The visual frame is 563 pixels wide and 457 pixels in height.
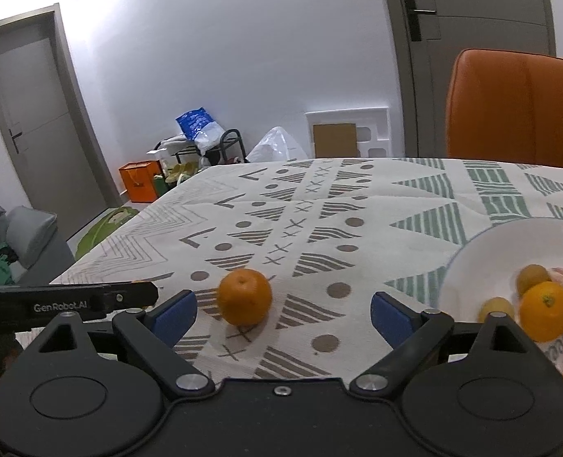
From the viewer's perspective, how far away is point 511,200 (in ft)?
0.854

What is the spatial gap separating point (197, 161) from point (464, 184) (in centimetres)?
189.3

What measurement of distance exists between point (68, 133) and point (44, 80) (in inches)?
22.12

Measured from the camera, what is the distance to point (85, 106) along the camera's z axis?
6.870 ft

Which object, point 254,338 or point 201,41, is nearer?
point 254,338

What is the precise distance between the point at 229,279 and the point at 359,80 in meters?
1.514

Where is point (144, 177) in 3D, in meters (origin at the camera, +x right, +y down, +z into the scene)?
(-1.099, -0.409, 2.269)

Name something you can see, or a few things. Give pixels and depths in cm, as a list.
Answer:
- orange chair (520, 110): 46.7 cm
- larger orange (244, 297): 20.0 cm
- bowl (491, 245): 18.2 cm

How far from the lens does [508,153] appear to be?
492mm

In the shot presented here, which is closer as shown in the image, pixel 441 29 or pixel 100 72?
pixel 441 29

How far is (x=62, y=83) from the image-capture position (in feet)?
6.335

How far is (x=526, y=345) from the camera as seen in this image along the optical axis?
0.061m

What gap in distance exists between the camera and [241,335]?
8.39 inches

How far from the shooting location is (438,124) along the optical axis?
1.364m

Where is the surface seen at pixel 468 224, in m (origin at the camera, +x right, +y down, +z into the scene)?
(0.178, -0.003, 0.252)

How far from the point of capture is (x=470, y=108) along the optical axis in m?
0.474

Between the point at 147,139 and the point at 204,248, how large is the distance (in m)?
2.287

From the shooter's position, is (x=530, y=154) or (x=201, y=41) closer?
(x=530, y=154)
